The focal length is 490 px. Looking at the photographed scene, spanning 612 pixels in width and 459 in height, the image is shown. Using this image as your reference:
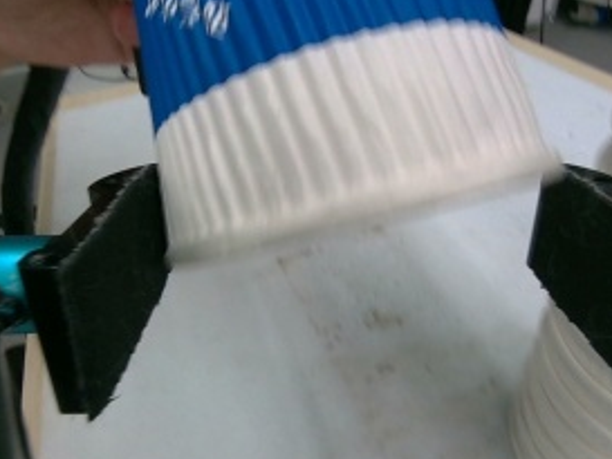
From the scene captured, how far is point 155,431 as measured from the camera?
22.6 centimetres

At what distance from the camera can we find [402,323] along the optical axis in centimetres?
26.3

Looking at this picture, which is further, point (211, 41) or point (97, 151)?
point (97, 151)

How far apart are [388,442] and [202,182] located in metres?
0.162

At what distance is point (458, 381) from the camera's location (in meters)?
0.235

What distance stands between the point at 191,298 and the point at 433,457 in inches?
6.17

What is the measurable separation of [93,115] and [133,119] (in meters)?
0.048

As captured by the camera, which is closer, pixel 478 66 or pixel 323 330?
pixel 478 66

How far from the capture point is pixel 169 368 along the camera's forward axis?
0.252 metres

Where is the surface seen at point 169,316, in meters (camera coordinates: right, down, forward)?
(-0.078, 0.050, 0.279)

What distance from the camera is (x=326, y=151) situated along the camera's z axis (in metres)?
0.090

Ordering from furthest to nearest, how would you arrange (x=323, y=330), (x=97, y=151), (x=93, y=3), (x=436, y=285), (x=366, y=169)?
(x=97, y=151) > (x=436, y=285) > (x=323, y=330) > (x=93, y=3) > (x=366, y=169)

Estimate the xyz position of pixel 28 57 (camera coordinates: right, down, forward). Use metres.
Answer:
(-0.126, -0.078, 0.218)

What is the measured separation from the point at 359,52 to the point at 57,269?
2.49 inches

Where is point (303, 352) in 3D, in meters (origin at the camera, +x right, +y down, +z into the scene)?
(-0.001, 0.064, 0.253)

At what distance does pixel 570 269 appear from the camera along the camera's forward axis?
9.9 centimetres

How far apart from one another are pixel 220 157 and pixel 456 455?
175 mm

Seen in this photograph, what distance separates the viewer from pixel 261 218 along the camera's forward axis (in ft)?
0.314

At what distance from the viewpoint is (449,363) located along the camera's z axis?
24.2cm

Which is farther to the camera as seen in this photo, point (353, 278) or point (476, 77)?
point (353, 278)

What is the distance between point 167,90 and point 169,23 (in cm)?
1.4

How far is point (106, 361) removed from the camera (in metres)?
0.082

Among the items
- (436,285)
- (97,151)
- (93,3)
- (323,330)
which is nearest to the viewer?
(93,3)
